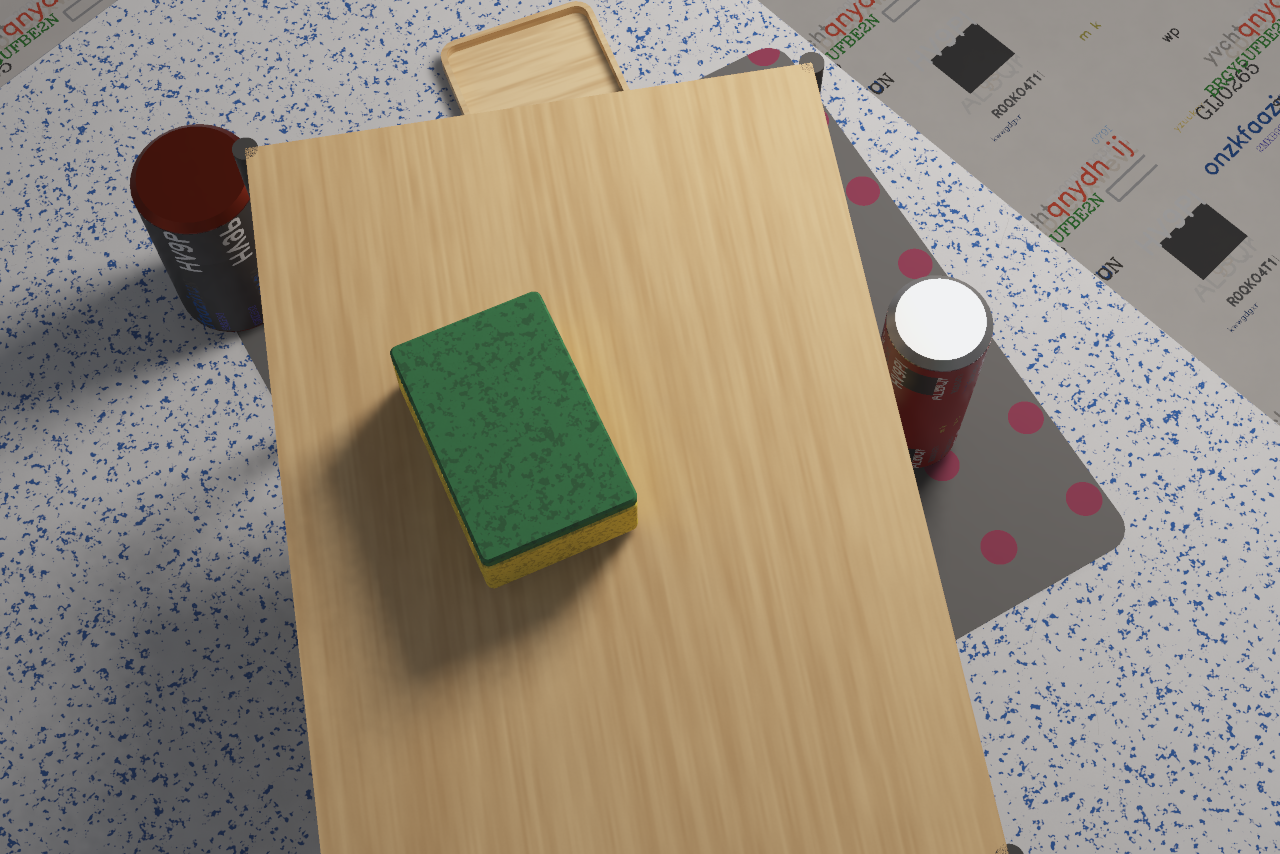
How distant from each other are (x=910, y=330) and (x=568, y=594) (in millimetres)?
284

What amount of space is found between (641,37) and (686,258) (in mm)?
414

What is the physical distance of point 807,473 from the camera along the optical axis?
2.541ft

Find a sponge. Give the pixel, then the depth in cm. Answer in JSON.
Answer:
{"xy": [515, 439], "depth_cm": 74.6}

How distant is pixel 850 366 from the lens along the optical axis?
793 mm

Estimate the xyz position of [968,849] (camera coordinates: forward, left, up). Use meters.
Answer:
(0.714, -0.120, -0.155)

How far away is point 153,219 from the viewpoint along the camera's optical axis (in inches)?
39.58

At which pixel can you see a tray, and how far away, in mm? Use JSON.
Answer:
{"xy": [532, 61], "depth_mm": 1181}

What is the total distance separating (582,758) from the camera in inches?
28.70

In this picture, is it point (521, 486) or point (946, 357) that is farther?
point (946, 357)

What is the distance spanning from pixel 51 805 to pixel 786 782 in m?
0.46

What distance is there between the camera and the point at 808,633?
74.8 cm

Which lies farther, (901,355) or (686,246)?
(901,355)

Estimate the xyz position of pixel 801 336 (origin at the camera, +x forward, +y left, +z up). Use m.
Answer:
(0.799, -0.066, 0.037)

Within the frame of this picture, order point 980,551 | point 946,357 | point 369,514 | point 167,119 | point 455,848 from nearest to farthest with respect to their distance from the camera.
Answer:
point 455,848 → point 369,514 → point 946,357 → point 980,551 → point 167,119

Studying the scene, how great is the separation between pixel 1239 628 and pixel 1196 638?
0.079ft

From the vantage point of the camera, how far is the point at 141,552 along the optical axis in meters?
1.06

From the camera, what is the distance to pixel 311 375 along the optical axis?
2.603 ft

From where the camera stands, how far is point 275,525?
1.07m
